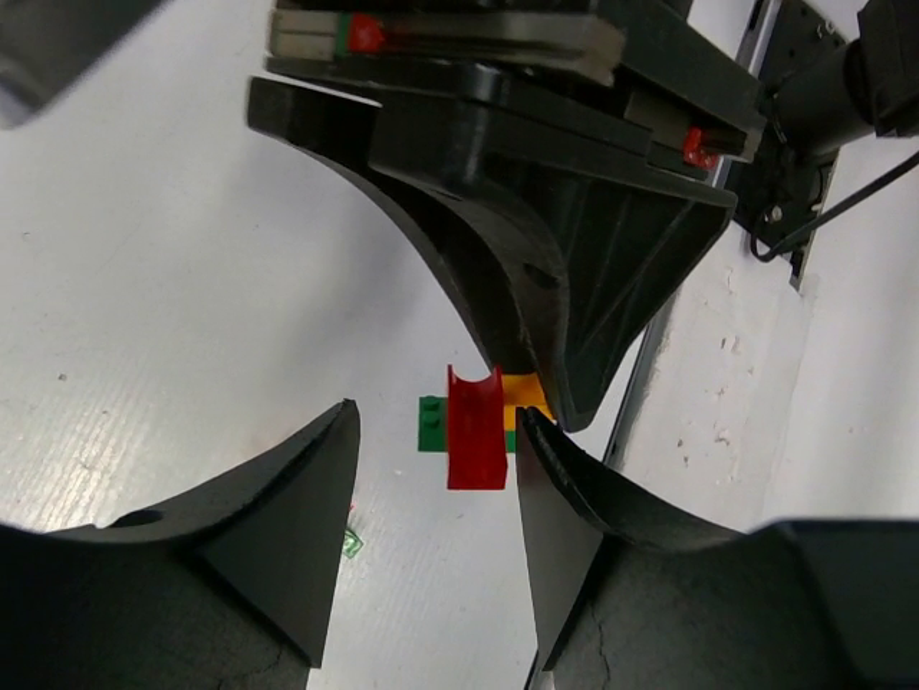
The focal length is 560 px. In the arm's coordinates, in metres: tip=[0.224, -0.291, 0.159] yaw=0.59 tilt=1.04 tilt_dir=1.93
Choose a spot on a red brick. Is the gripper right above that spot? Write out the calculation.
Red brick: pixel (474, 433)
Where the gripper would land: (409, 414)
Error right in the image ≈ 0.012 m
Error up in the image ≈ -0.005 m
Image right, in the arm's axes = (cos(yaw), sin(yaw)) = (cos(0.59), sin(0.59)) = (0.831, 0.556)
Image up, in the arm's axes = (-sin(yaw), cos(yaw)) = (-0.556, 0.831)
Move = error right × image right + error up × image up = 0.012 × (0.831, 0.556) + (-0.005) × (-0.556, 0.831) = (0.013, 0.003) m
New position = tip + move = (0.224, -0.291) + (0.013, 0.003) = (0.237, -0.288) m
Length of the move = √(0.013² + 0.003²) = 0.013 m
Lined up (within 0.02 m)? 0.013 < 0.02, so yes
